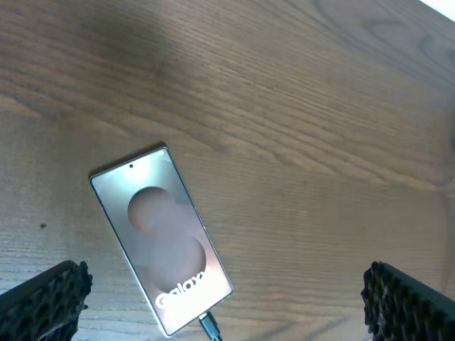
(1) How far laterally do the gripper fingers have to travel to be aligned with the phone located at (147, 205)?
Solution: Estimate: 7.4 centimetres to the left.
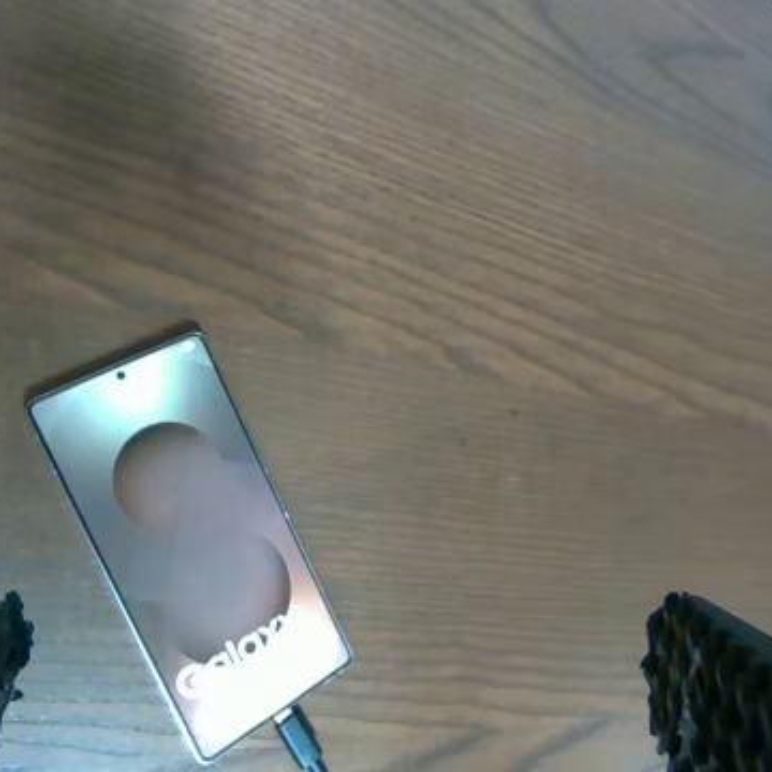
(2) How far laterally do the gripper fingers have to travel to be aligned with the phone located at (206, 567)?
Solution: Estimate: 5.5 centimetres to the left.
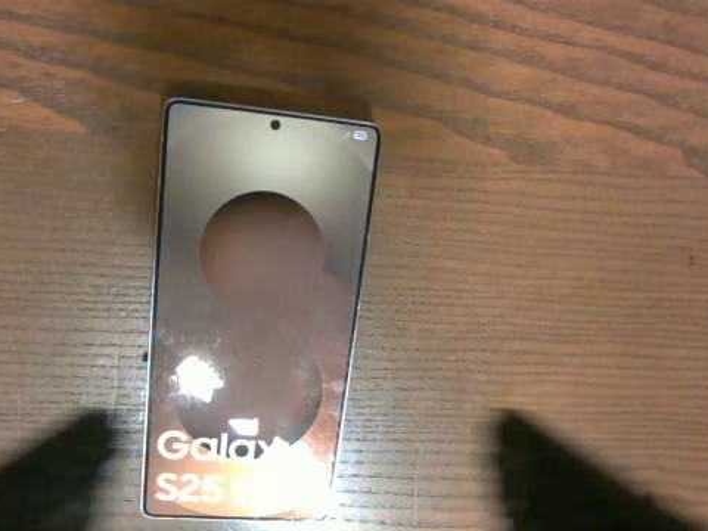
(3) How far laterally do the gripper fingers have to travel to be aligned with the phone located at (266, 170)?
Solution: Estimate: 1.3 centimetres to the left.
